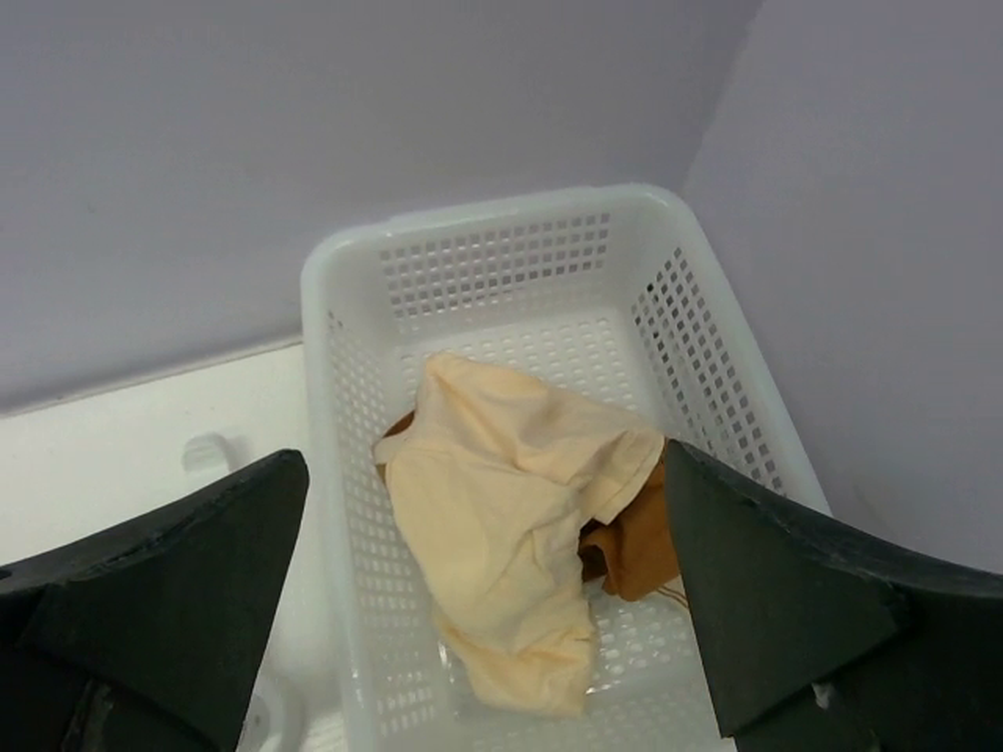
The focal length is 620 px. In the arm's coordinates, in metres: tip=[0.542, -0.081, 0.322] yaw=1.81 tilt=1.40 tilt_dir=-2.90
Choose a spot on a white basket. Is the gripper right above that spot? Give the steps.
White basket: pixel (472, 227)
Going straight down, the gripper lands at: (491, 615)
Error right in the picture ~ -0.014 m
Error up in the picture ~ 0.241 m
Picture right, in the arm's axes = (cos(yaw), sin(yaw)) = (cos(1.81), sin(1.81)) = (-0.237, 0.972)
Picture up, in the arm's axes = (-sin(yaw), cos(yaw)) = (-0.972, -0.237)
Move = error right * picture right + error up * picture up = -0.014 * (-0.237, 0.972) + 0.241 * (-0.972, -0.237) = (-0.231, -0.071) m
New position = tip + move = (0.542, -0.081) + (-0.231, -0.071) = (0.311, -0.152) m
Length of the move = sqrt((-0.231)**2 + (-0.071)**2) = 0.242 m
Lined up (within 0.02 m)? 0.242 >= 0.02, so no
